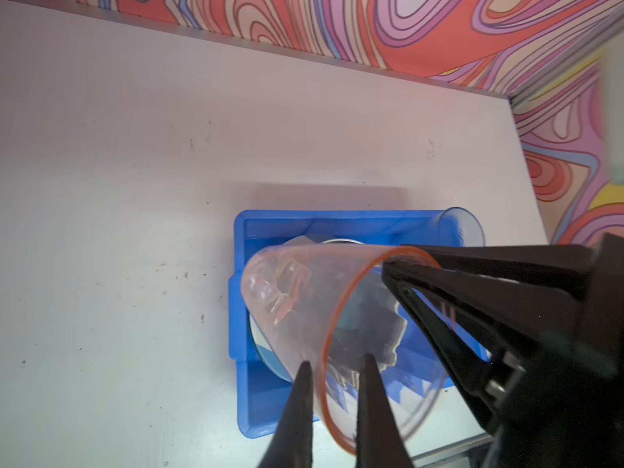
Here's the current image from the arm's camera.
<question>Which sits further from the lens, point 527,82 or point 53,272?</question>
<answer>point 527,82</answer>
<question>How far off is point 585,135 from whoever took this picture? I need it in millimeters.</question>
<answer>595</answer>
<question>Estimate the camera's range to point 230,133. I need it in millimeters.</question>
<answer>464</answer>
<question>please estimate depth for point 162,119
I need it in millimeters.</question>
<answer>437</answer>
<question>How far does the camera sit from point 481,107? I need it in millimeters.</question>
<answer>670</answer>
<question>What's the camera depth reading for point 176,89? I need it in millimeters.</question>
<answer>456</answer>
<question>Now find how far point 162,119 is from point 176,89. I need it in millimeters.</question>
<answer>62</answer>
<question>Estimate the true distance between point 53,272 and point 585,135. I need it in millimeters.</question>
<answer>1051</answer>
